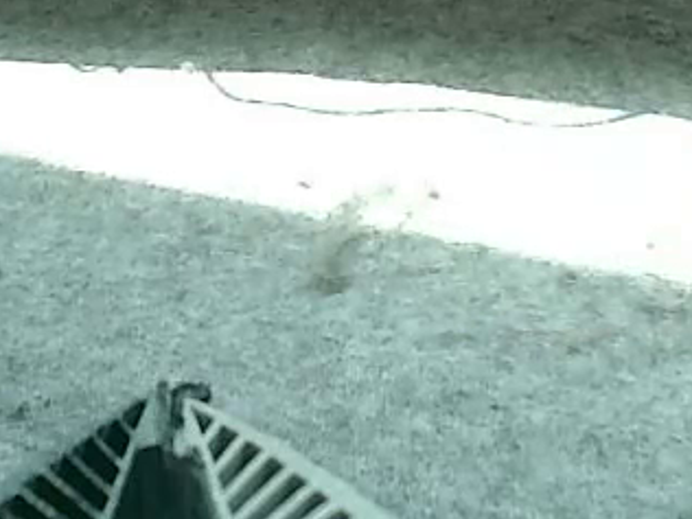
The point at x=14, y=366: more than 12 centimetres from the lens or not? (yes/no)
Answer:
yes
If you stretched a string from the point at x=441, y=506 straight to the point at x=452, y=386, how long would it be? Measure in cm. Spell it out.
Answer:
four centimetres
Give me the direct distance from the point at x=237, y=136 to the point at x=281, y=340. Measure in cm. Spell it out.
Answer:
ten centimetres
Judging from the image, how far is the point at x=336, y=25 from the point at x=14, y=366? Measure in cm. Spell it out.
Answer:
twenty centimetres
Order the point at x=281, y=340 and the point at x=237, y=136 by distance to the camera: which is closest?
Answer:
the point at x=281, y=340
Which lies at a shorter distance from the camera: the point at x=18, y=195 or the point at x=336, y=25?
Answer:
the point at x=18, y=195
How far does the camera sit from the point at x=452, y=386? Measure in cm. Spell it out.
Answer:
twenty-six centimetres
